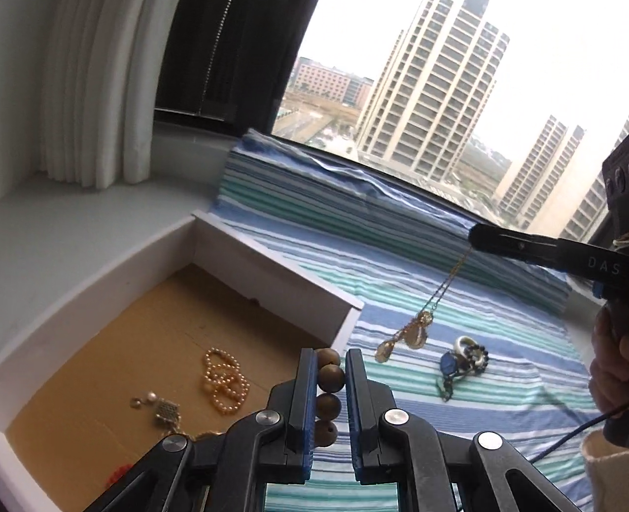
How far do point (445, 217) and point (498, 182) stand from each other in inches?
12.05

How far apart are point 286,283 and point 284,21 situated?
2.156ft

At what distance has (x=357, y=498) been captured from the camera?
29.2 centimetres

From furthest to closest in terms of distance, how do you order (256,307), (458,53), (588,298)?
(588,298)
(458,53)
(256,307)

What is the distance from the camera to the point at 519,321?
2.392 feet

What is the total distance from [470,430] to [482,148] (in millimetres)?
796

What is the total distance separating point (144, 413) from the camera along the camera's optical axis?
0.297 m

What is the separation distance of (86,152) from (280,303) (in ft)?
1.968

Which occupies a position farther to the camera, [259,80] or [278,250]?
[259,80]

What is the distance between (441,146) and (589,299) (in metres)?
0.901

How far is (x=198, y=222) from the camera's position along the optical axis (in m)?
0.476

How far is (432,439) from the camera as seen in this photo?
2.45 inches

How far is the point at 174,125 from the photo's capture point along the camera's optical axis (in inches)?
29.09

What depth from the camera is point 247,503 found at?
44 mm

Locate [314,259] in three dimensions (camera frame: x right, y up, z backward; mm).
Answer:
(0, -7, -652)

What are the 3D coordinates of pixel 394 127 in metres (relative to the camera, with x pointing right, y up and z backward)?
(0.224, 0.375, -0.803)

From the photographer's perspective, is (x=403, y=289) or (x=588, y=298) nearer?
(x=403, y=289)

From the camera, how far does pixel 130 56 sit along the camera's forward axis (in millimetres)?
473

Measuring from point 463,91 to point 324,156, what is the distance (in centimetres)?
45.8

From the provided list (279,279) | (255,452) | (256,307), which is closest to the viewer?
(255,452)

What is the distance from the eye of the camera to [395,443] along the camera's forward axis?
0.219 feet

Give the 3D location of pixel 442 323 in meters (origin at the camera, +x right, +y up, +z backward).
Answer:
(0.281, -0.146, -0.617)
